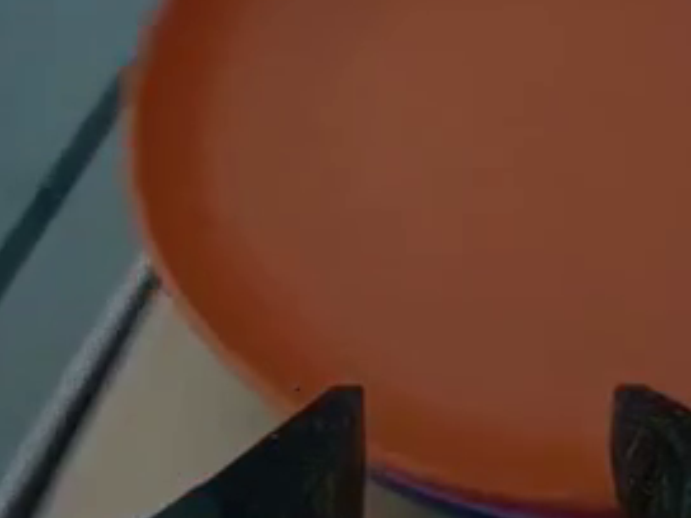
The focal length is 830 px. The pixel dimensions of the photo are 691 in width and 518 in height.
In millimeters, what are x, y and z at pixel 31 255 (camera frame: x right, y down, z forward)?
(-519, -5, 1433)

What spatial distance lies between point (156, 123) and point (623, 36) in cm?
10.3

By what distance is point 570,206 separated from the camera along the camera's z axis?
16.6 centimetres

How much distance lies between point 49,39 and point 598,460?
1.770 meters

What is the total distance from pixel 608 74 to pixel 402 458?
0.099 meters

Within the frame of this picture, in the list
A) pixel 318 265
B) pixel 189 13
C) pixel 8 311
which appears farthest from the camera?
pixel 8 311

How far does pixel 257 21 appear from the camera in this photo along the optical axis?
194 millimetres

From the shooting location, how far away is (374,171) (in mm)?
179

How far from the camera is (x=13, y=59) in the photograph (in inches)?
67.68

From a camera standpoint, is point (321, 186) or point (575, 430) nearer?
point (575, 430)

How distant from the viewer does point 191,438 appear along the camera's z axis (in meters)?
0.208

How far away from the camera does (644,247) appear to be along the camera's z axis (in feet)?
0.514

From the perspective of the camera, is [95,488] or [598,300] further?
[95,488]

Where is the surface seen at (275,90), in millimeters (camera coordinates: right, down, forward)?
(-15, -38, 188)

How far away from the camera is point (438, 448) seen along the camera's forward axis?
139 mm

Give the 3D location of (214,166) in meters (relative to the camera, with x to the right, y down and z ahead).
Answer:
(-0.027, -0.019, 0.177)

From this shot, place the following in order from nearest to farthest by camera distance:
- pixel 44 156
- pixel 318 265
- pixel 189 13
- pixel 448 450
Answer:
pixel 448 450
pixel 318 265
pixel 189 13
pixel 44 156

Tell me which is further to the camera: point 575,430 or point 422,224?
point 422,224

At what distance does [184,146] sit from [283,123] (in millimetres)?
22

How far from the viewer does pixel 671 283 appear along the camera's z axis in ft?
0.497

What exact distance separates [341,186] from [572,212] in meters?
0.049

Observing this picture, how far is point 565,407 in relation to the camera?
0.470ft
